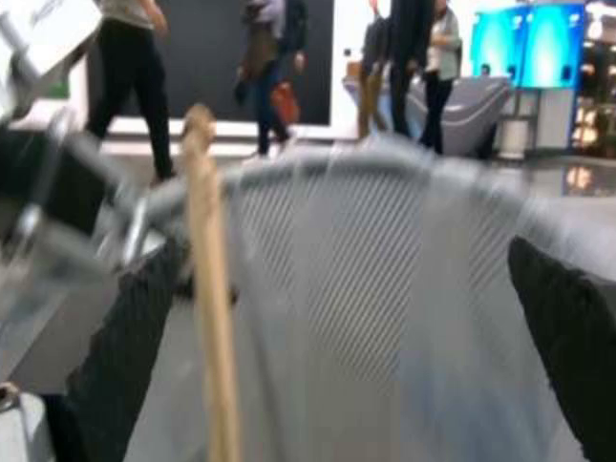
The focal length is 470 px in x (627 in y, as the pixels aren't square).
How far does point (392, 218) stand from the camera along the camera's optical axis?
0.228 meters

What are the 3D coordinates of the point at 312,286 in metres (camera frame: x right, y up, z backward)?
(0.002, -0.023, -0.247)

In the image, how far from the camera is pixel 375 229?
0.233m

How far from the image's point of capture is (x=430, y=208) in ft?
0.706

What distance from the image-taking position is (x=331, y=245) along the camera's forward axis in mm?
243

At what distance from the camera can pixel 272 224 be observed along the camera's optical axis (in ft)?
0.822

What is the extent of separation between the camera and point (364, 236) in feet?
0.772

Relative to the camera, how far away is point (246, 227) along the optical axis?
24.9cm

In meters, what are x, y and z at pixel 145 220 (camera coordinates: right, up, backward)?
(-0.080, 0.004, -0.228)

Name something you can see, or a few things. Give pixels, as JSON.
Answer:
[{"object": "stick", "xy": [218, 352]}]

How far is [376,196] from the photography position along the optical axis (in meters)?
0.231
